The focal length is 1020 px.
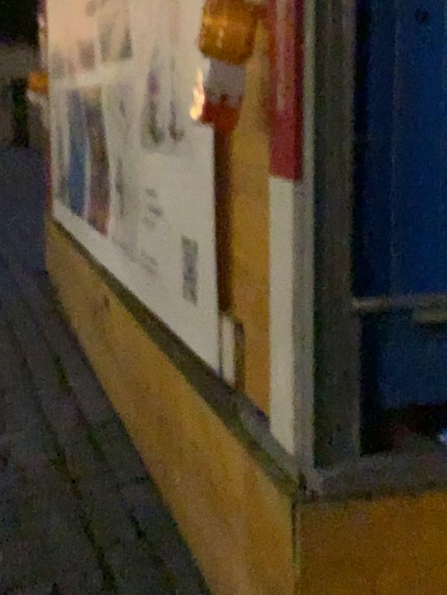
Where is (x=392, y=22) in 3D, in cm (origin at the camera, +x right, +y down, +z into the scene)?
(30, -49, 178)

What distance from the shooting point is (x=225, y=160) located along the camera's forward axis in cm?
222

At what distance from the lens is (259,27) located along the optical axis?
1866 mm

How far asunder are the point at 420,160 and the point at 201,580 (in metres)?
1.22

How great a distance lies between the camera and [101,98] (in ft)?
12.7

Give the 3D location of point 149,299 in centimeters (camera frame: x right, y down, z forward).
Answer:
(-22, 0, 304)

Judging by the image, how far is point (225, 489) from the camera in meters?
2.20

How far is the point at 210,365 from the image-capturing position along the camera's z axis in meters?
2.32

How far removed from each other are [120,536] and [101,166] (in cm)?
161

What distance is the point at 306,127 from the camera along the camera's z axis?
1726mm

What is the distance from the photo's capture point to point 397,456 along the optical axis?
6.20 ft

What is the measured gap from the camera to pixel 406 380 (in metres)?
1.97

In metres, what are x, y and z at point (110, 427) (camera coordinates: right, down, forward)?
(-0.39, 0.45, 3.61)

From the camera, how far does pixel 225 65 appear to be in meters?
1.95
